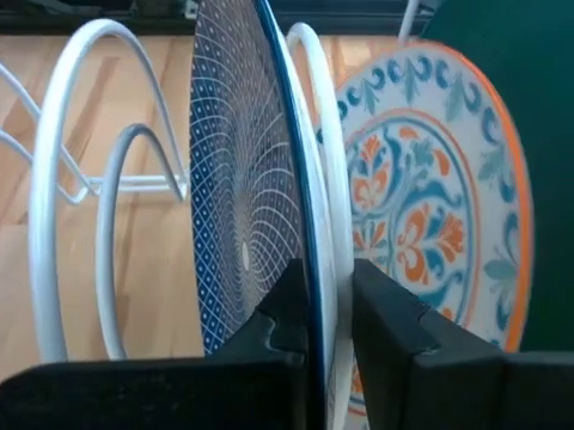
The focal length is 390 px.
Give the 3D distance separating the spot at pixel 388,313 and the spot at pixel 196,313. (Unit: m)
Answer:
0.223 m
Give the 3D distance separating the spot at pixel 237,348 and the spot at pixel 84,204. (Unit: m)
Answer:
0.317 m
Give the 3D distance separating the spot at pixel 10,25 and the spot at pixel 365,380. (Unit: m)
Answer:
0.588 m
which one closer to camera, the spot at pixel 84,204 or the spot at pixel 196,313?
Answer:
the spot at pixel 196,313
